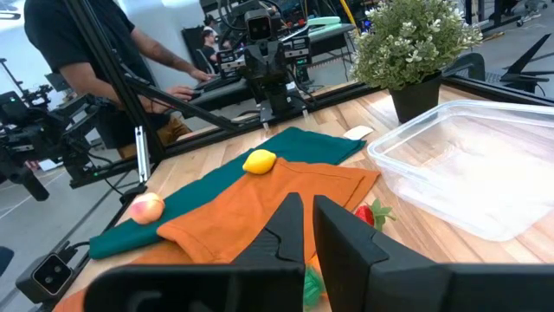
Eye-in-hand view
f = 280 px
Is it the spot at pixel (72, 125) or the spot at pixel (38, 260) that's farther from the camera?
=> the spot at pixel (72, 125)
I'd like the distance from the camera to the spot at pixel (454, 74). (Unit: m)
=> about 0.615 m
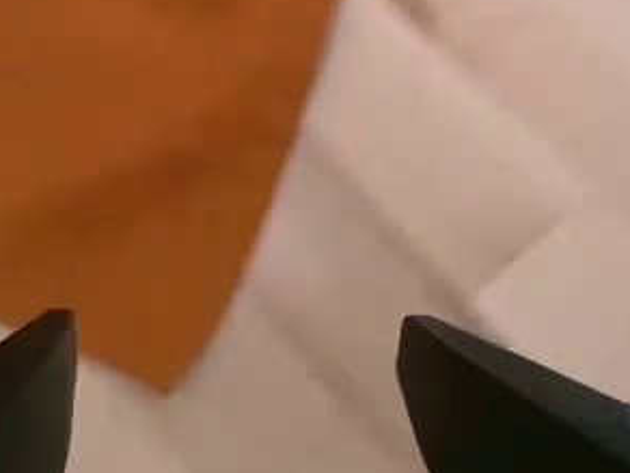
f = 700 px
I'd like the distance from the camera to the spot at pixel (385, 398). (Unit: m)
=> about 0.207 m
